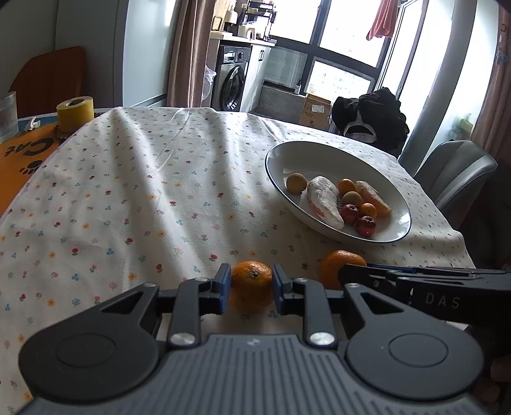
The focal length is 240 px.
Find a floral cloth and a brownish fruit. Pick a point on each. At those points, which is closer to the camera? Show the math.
Floral cloth: pixel (158, 195), depth ≈ 24.2 cm
Brownish fruit: pixel (295, 182), depth ≈ 28.9 cm
Comparison: 24.2 < 28.9
Answer: floral cloth
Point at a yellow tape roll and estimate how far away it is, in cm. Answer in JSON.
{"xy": [75, 113], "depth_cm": 32.2}
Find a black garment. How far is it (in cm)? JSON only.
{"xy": [378, 107], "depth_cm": 102.8}
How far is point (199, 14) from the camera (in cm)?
85.1
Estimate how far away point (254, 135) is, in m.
0.425
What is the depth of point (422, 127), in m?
1.015
